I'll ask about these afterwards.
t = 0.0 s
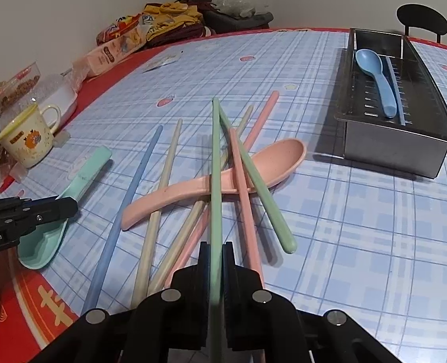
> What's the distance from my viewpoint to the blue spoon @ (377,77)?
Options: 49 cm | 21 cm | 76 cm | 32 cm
21 cm
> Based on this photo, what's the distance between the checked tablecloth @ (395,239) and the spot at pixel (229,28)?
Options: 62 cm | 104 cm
104 cm
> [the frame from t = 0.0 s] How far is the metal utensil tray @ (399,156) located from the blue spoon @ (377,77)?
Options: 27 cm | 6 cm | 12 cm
12 cm
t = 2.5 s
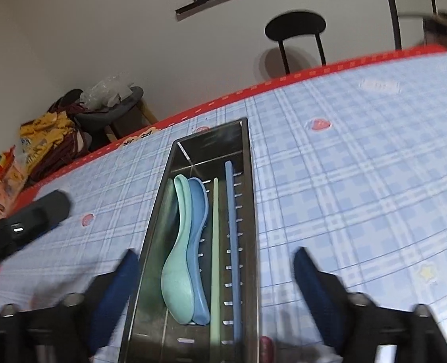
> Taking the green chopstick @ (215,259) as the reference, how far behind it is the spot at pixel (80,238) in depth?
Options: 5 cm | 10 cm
10 cm
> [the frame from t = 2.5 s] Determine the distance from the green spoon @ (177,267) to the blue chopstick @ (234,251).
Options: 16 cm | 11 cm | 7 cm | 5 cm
5 cm
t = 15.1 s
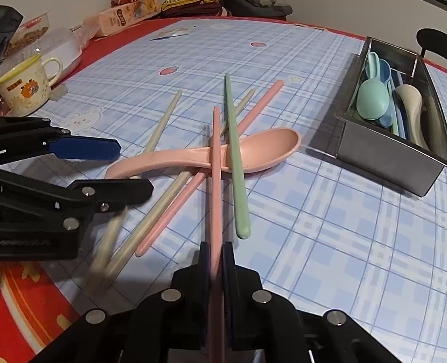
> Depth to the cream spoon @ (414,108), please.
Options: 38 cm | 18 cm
18 cm
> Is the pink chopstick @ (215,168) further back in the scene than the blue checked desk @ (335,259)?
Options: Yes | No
Yes
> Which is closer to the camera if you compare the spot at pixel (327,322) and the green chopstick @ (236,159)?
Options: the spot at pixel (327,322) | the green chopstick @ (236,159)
the spot at pixel (327,322)
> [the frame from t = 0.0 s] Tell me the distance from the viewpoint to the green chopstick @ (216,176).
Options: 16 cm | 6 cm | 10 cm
16 cm
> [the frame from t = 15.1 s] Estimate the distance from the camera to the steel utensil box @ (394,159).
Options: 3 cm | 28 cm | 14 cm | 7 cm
14 cm
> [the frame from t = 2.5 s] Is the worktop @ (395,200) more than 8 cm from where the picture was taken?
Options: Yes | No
Yes
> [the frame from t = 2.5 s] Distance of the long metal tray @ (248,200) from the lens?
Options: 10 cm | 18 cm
18 cm
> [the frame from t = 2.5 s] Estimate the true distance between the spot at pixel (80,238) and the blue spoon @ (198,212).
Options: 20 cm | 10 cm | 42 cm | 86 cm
20 cm
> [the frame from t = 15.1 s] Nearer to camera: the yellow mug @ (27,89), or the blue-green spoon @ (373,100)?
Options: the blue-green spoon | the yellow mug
the blue-green spoon
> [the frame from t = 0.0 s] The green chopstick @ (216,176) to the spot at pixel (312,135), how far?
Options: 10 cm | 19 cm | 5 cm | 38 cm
10 cm
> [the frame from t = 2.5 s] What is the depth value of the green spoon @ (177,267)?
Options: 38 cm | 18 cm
18 cm
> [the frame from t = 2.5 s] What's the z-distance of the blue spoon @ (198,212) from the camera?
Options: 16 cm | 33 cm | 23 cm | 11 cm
23 cm
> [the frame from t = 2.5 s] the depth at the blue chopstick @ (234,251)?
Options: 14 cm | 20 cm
20 cm
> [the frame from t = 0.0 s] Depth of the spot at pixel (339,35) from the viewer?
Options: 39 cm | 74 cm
39 cm
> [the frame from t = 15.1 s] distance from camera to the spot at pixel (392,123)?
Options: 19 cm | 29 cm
19 cm
